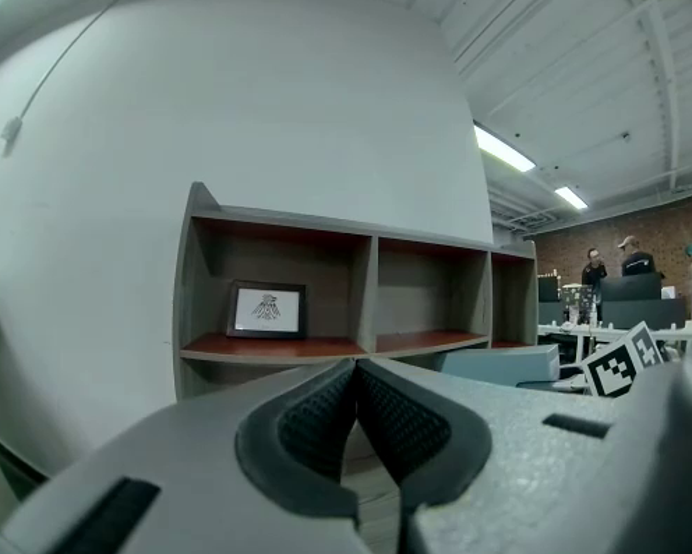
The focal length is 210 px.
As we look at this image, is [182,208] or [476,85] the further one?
[476,85]

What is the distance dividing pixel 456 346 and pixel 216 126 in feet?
2.472

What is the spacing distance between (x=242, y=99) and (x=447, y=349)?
0.788m

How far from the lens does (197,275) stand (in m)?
0.319

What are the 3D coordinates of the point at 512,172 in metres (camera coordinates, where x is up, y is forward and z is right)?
(1.484, 2.345, 2.434)

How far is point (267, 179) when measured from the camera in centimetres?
43.5

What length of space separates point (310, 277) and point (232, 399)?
0.386 meters

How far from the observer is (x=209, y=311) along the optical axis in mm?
378

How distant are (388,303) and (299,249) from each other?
245 mm

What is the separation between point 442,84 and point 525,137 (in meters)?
2.025

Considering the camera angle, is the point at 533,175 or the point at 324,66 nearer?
the point at 324,66

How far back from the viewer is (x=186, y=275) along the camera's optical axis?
0.902ft

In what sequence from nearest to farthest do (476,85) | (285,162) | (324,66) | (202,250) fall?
(202,250), (285,162), (324,66), (476,85)

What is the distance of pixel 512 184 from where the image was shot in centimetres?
267.0

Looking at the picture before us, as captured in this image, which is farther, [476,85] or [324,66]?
[476,85]

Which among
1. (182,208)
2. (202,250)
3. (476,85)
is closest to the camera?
(202,250)

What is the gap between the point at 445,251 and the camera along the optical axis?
46.3cm

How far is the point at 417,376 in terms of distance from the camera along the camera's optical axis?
0.088 m

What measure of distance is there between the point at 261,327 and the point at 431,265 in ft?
1.452

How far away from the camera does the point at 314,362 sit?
317 mm

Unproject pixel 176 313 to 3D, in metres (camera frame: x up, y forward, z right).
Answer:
(-0.056, 0.256, -0.242)

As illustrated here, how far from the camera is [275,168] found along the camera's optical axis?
0.441 m

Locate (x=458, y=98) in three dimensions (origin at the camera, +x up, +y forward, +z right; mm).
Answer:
(782, 671, 498)
